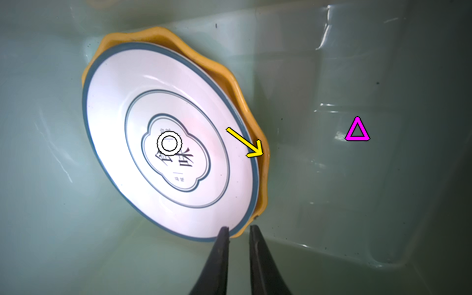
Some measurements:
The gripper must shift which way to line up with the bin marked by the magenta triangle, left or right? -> Right.
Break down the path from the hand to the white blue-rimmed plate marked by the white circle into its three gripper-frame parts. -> Left by 6.4 centimetres / up by 1.5 centimetres / forward by 7.7 centimetres.
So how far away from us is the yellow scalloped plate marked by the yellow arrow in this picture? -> 12.2 centimetres.
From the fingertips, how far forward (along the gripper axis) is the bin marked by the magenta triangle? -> 4.6 centimetres.
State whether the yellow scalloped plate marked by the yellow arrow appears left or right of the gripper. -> Right.
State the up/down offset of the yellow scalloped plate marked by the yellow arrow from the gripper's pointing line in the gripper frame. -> Up by 2.5 centimetres.
